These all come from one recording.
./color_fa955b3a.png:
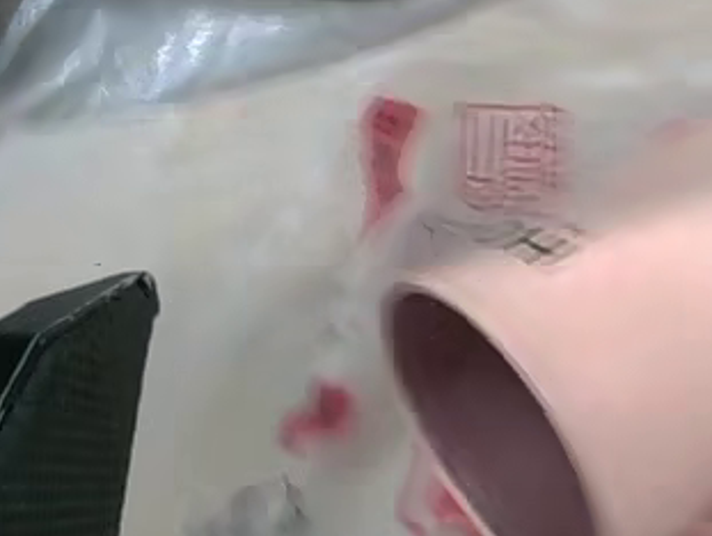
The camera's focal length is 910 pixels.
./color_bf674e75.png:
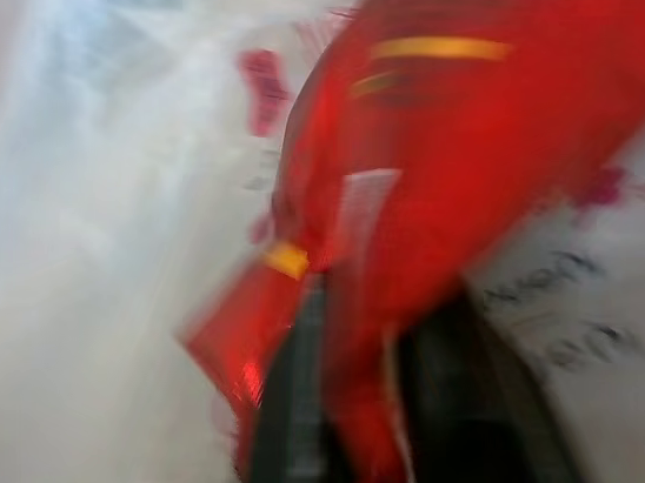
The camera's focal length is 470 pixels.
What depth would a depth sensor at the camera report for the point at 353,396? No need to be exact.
Approx. 64 millimetres.
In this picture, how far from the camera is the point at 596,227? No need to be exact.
Approx. 96 millimetres.
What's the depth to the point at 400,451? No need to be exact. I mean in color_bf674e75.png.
Approx. 67 millimetres.
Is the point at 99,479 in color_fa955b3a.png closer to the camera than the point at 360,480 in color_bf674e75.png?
Nope.
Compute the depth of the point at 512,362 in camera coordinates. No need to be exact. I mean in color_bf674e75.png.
Approx. 64 millimetres.
